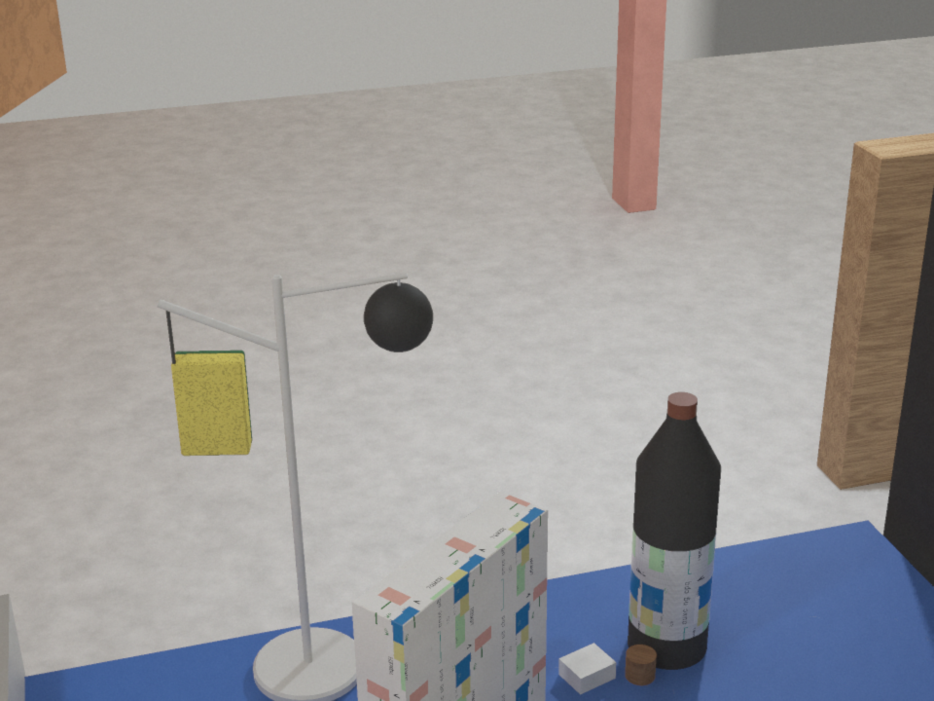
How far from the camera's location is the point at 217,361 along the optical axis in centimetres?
134.6

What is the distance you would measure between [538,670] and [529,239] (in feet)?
9.629

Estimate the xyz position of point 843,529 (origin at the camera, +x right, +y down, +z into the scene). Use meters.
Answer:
(0.471, 0.224, 1.744)

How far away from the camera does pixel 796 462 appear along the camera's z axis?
10.013 feet

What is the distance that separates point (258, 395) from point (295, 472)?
1.991 meters

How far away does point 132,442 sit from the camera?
3172 millimetres

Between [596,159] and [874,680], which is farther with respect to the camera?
[596,159]

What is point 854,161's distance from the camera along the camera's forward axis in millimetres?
2710

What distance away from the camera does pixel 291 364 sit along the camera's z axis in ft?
11.502

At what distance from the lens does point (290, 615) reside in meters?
2.595

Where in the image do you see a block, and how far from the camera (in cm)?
(587, 668), 148.1 cm

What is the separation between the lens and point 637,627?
1.509 metres

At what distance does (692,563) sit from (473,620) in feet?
1.044

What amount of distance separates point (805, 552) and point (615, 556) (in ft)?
3.502

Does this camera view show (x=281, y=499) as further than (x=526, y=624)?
Yes

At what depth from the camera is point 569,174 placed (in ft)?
15.529

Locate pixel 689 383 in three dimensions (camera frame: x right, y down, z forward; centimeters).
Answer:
(54.1, 7.9, 338.8)

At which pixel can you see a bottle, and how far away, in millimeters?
(674, 538), 1433 millimeters

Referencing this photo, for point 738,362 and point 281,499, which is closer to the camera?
point 281,499
